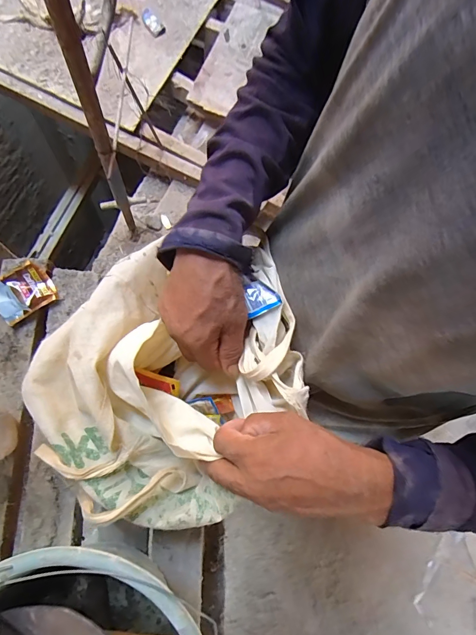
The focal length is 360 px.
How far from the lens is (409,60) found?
0.706 ft

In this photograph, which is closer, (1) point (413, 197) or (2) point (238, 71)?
(1) point (413, 197)

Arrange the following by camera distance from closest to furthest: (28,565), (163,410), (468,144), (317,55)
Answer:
(468,144)
(28,565)
(317,55)
(163,410)

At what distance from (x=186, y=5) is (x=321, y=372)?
5.525 feet

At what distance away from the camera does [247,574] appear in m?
1.136

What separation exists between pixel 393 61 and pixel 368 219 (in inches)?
3.34

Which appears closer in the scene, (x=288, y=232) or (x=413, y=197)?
(x=413, y=197)

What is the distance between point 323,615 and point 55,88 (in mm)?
2072

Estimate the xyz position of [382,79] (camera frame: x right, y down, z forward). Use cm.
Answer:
(7.7, -13.1, 23.3)

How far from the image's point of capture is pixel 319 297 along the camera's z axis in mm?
336

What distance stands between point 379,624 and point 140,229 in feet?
5.220

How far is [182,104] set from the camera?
149.1cm

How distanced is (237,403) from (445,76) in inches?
12.64

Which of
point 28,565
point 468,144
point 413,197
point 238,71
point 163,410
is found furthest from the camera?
point 238,71

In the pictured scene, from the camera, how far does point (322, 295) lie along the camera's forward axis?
1.089 ft

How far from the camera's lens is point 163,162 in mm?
1338

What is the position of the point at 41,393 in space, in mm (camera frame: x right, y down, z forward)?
(-226, 89, 376)

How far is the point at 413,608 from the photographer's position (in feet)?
3.874

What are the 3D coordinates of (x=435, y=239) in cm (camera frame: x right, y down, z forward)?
(10.5, -3.9, 22.1)

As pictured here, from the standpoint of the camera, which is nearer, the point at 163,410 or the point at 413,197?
the point at 413,197

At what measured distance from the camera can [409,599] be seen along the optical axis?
46.81 inches

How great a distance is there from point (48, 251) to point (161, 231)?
902mm

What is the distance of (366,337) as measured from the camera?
309mm
